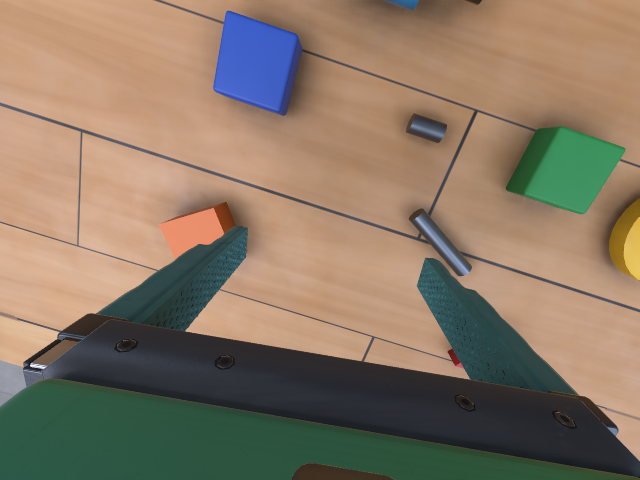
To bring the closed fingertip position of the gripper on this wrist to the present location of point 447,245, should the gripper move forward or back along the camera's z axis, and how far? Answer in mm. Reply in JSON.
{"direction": "forward", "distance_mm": 52}

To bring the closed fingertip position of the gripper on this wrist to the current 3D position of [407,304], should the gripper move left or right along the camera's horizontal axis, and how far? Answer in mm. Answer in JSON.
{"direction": "right", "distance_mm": 82}

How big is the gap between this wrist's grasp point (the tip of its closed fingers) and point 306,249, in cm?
8.1

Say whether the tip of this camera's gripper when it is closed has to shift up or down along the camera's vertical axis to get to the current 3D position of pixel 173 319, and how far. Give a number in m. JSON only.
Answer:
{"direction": "down", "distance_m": 0.019}

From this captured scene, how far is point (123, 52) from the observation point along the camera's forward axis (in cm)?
24.0

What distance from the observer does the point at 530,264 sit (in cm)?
27.6

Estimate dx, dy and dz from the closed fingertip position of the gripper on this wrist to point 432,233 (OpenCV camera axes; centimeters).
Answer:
(9.2, -1.9, 4.9)

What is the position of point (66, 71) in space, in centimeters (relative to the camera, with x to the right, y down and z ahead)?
(-22.2, -14.7, 24.7)

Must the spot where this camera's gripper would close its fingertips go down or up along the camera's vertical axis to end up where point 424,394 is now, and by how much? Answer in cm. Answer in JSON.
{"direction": "down", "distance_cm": 2.5}

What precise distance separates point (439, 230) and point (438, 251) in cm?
2.1

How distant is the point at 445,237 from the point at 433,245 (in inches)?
0.50

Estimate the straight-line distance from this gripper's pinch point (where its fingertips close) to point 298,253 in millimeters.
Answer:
86

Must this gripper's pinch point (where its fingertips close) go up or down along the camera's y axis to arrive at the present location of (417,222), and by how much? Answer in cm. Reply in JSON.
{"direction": "up", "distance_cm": 2.9}

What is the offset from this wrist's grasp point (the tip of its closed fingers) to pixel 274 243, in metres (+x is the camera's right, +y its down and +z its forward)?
(-0.056, -0.009, 0.078)

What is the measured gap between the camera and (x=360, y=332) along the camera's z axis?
0.312m

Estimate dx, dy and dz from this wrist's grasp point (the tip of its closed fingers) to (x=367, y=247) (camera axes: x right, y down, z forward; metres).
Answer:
(0.037, -0.005, 0.073)

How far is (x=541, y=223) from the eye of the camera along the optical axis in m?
0.263

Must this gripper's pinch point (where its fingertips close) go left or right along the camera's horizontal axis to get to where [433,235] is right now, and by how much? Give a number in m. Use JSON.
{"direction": "right", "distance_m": 0.093}

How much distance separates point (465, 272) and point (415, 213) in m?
0.073

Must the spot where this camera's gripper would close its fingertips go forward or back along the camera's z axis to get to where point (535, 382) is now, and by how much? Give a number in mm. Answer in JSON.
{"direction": "back", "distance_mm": 112}
